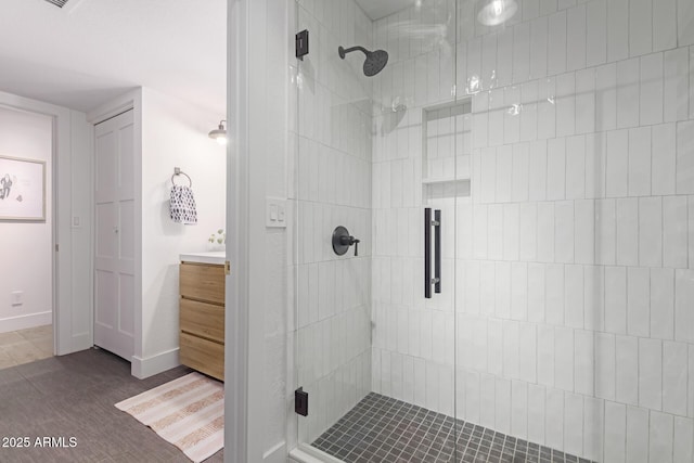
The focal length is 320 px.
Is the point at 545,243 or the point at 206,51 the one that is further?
the point at 206,51

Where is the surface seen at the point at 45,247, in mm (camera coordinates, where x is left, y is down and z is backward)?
(3589, 193, -3801)

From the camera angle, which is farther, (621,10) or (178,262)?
(178,262)

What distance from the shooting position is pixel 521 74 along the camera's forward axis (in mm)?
1466

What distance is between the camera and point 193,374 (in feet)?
8.23

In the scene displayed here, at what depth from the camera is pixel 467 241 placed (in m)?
1.54

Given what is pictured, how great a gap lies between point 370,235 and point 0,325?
173 inches

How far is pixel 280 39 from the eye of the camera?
4.51 ft

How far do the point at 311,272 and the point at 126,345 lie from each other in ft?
7.33

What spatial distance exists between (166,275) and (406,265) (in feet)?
6.91

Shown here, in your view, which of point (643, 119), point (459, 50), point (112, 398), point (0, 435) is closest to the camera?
point (643, 119)

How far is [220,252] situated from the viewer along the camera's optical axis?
9.70ft

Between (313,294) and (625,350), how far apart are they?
130 cm

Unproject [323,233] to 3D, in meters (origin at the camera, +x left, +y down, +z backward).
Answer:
(0.11, 0.01, -1.50)

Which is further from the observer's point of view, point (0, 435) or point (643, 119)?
point (0, 435)

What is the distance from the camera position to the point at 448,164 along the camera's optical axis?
149cm

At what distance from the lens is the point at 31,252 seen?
3.71 metres

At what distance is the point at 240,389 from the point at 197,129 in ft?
8.01

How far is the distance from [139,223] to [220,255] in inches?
28.2

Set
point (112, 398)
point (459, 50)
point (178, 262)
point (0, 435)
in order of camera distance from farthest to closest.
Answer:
point (178, 262), point (112, 398), point (0, 435), point (459, 50)

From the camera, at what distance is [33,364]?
105 inches

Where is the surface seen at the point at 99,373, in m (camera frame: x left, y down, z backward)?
(1.96, 1.12, -2.52)

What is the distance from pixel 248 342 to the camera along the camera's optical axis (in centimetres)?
125
